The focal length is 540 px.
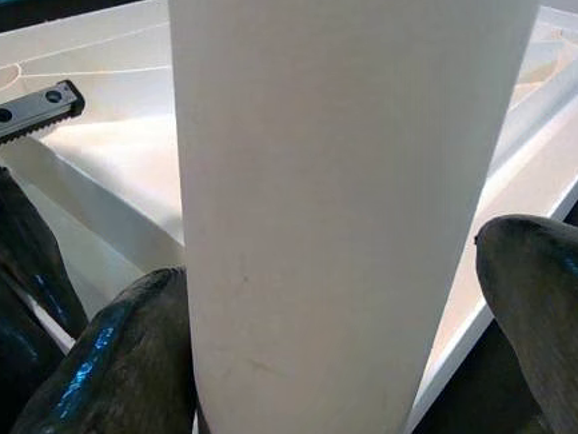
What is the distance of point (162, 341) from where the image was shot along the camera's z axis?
0.234 feet

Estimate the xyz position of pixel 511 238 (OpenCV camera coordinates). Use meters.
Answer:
(0.036, 0.003, 0.087)

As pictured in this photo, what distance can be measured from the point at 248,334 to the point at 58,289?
4.27 inches

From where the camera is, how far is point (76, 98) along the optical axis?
7.10 inches

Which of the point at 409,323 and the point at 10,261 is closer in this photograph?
the point at 409,323

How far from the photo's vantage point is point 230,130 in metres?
0.058

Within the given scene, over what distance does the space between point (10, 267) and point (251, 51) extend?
0.424 feet

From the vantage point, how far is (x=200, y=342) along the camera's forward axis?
73 millimetres

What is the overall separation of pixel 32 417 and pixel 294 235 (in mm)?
37

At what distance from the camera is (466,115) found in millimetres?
58

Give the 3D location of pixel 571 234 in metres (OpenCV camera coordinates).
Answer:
(0.042, 0.003, 0.080)

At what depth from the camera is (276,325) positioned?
6.5cm

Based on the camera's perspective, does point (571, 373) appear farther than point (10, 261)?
No

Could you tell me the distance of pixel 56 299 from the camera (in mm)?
154

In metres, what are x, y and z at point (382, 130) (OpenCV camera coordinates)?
(0.010, -0.009, 0.056)

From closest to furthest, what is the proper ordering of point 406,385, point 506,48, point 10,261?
1. point 506,48
2. point 406,385
3. point 10,261

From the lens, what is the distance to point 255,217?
0.198ft

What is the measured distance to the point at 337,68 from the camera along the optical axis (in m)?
0.053

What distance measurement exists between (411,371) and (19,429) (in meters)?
0.050

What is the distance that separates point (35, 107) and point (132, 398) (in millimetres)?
133

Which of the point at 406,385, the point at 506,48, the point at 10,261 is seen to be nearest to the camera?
the point at 506,48
